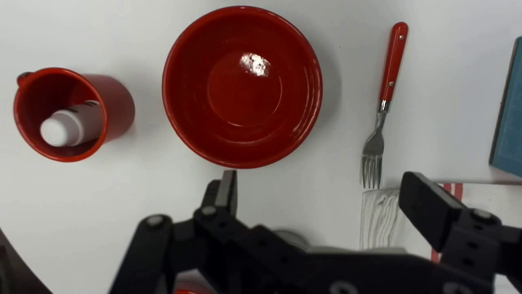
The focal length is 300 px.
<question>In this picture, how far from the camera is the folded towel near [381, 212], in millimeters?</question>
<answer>Approximately 383 mm.</answer>
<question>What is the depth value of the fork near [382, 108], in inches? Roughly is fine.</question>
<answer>Approximately 14 in.</answer>
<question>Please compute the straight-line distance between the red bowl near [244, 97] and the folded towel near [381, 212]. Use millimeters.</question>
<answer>Approximately 226 mm.</answer>
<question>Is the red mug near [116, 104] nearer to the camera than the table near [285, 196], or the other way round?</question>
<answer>The red mug.</answer>
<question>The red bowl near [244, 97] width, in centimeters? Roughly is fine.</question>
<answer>Approximately 16 cm.</answer>
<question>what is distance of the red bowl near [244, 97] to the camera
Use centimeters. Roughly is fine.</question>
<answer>Approximately 35 cm.</answer>
